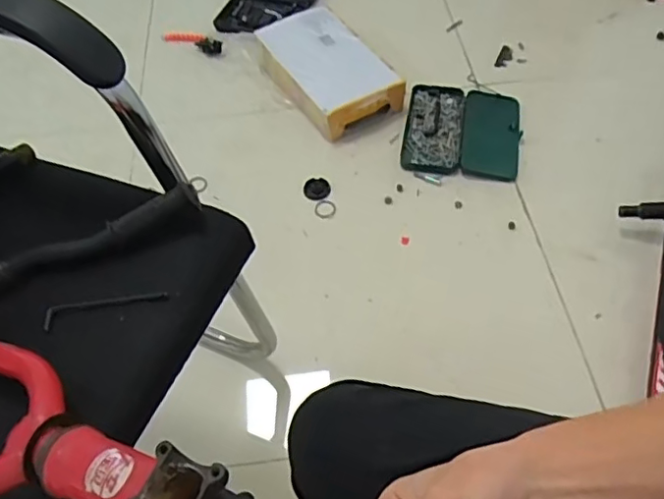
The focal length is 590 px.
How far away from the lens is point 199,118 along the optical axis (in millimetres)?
1297

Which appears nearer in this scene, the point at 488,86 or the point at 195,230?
the point at 195,230

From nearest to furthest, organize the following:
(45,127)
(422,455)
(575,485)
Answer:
1. (575,485)
2. (422,455)
3. (45,127)

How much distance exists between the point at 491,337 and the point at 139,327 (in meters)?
0.680

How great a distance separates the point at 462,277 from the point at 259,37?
0.730m

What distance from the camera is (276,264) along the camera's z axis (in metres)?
1.072

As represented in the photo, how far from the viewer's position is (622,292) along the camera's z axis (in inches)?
42.14

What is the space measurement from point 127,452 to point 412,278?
771mm

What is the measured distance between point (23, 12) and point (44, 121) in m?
0.940

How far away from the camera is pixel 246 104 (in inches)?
52.58

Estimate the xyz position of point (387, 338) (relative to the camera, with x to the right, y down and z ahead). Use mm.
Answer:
(98, 157, 1039)

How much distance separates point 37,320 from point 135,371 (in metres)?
0.104

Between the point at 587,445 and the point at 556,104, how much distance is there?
1.158 meters

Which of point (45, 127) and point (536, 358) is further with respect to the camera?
point (45, 127)

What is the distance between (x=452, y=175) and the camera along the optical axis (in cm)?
119.5

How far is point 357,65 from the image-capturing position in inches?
52.26

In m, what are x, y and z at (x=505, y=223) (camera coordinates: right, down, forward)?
(0.337, -0.051, 1.140)

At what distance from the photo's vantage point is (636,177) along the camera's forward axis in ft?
4.158

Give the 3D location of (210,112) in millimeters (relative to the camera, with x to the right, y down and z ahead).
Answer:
(-271, -306, 1312)

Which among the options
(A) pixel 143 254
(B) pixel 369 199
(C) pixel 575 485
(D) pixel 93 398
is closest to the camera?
(C) pixel 575 485

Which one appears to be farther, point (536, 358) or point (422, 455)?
point (536, 358)

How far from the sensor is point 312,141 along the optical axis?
1.275 m

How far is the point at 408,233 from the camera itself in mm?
1142
